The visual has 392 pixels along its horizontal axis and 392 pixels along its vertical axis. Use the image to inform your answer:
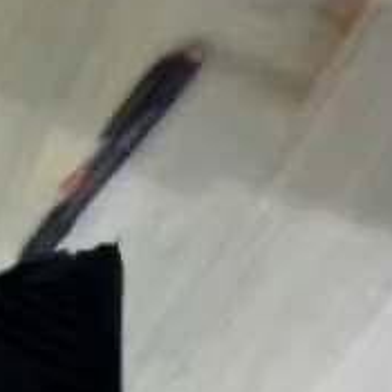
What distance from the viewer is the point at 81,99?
1.156ft

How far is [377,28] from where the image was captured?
13.60 inches

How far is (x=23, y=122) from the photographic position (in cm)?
35.5

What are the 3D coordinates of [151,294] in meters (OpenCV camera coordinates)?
(-0.022, 0.048, 0.398)

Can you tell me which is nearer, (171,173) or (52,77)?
(52,77)

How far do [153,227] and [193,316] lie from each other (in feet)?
0.177

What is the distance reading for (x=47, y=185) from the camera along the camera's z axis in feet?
1.212

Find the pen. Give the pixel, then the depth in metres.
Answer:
[113, 155], 0.356 metres

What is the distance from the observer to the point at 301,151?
1.208 feet

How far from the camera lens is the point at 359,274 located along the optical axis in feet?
1.304

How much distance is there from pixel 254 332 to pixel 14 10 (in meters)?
0.194

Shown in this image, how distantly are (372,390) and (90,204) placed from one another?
17.8 cm

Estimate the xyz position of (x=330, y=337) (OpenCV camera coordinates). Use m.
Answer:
(0.066, 0.070, 0.413)

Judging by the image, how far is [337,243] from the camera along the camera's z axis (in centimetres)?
38.9

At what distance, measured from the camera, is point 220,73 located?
0.350 metres

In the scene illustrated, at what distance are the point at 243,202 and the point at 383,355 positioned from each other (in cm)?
11.3
